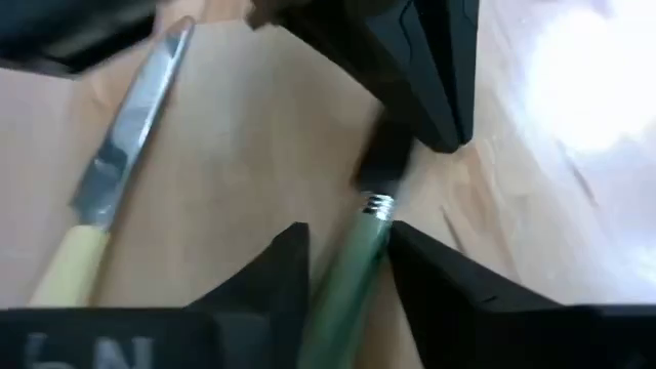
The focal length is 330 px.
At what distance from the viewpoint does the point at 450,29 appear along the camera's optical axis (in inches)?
3.11

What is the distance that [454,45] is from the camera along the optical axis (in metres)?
0.08

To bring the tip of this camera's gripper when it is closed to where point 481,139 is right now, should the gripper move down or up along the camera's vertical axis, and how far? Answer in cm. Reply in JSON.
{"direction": "up", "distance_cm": 3.3}

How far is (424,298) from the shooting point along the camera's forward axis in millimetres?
81

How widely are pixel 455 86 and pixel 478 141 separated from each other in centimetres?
3.0

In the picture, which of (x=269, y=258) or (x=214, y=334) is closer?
(x=214, y=334)

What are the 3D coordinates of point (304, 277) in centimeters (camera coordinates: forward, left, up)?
(9.0, 0.5, -2.6)

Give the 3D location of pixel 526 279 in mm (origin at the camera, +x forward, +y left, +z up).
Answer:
(95, -58, -28)

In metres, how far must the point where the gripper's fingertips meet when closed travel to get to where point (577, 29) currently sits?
0.11

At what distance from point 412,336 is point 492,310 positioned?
0.128 feet

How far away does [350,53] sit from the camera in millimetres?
86

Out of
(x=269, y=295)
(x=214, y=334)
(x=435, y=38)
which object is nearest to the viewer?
(x=214, y=334)

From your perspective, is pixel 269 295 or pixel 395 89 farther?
pixel 395 89

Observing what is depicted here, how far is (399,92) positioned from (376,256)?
0.159ft

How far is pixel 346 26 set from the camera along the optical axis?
82mm

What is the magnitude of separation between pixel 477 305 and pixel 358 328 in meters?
0.05

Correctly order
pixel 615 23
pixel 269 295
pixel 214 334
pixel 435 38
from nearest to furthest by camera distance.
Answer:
pixel 214 334, pixel 269 295, pixel 435 38, pixel 615 23

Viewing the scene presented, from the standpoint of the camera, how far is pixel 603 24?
0.12 m

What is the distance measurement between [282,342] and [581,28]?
5.54 inches

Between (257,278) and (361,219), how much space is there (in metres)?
0.04

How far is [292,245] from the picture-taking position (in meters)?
0.09

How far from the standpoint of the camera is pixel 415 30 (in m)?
0.08

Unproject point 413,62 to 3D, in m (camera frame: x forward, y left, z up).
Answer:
(0.081, -0.022, 0.029)

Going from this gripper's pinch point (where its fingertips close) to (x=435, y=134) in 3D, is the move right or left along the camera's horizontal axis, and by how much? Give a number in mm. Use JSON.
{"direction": "right", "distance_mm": 22}

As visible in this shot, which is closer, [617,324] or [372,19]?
[617,324]

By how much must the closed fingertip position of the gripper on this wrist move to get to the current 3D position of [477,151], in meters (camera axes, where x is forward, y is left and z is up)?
(0.001, -0.040, 0.029)

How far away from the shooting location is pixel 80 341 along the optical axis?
0.03m
